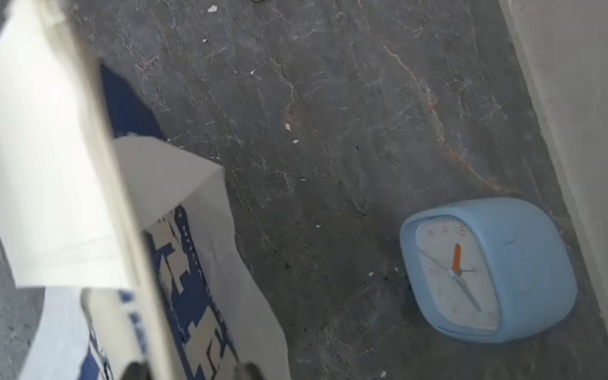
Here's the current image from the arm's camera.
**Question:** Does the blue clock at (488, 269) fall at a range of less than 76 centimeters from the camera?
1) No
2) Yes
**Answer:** 2

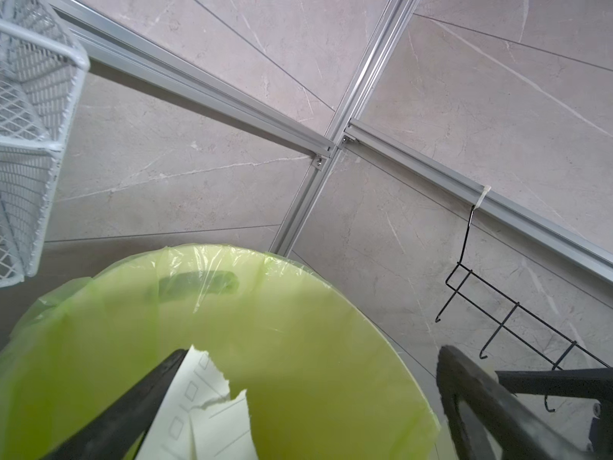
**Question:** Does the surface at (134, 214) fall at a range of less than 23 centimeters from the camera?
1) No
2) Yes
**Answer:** 1

